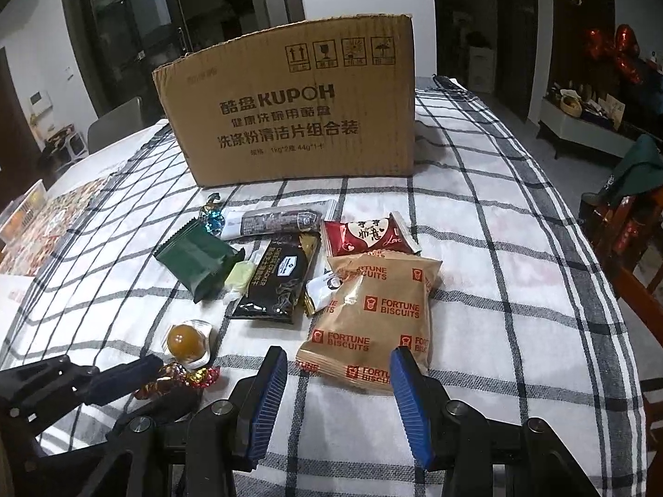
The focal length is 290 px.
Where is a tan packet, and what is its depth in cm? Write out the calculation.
Pixel: (379, 310)
Endpoints: (325, 309), (429, 329)
Apparent size = √((429 - 325)² + (329 - 309)²) = 106 px
Actual size ≈ 5.4 cm
Distance = focal length × actual size / apparent size = 290 × 5.4 / 106 = 14.8 cm
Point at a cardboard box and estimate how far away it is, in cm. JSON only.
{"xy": [317, 98], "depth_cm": 20.0}
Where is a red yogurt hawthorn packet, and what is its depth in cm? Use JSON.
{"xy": [379, 234], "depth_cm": 18.7}
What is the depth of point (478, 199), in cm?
22.6
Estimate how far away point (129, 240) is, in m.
0.262
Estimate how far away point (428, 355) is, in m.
0.149
